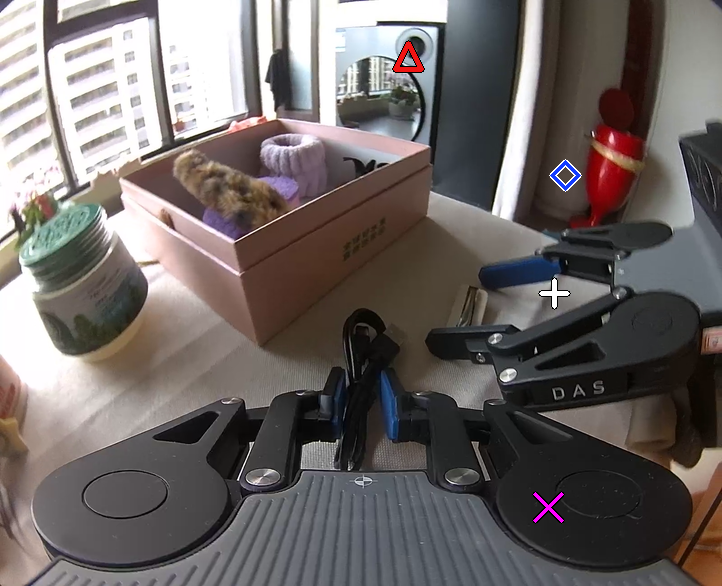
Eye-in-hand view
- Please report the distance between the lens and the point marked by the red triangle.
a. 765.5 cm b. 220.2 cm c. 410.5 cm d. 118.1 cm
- d. 118.1 cm
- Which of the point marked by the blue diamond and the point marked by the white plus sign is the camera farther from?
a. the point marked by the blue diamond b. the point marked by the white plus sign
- a. the point marked by the blue diamond
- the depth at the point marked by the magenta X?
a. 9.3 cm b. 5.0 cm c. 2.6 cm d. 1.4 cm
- b. 5.0 cm
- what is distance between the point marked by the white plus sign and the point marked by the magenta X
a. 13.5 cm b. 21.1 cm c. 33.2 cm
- b. 21.1 cm
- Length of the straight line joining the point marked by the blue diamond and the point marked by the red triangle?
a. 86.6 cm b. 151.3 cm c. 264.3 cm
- a. 86.6 cm
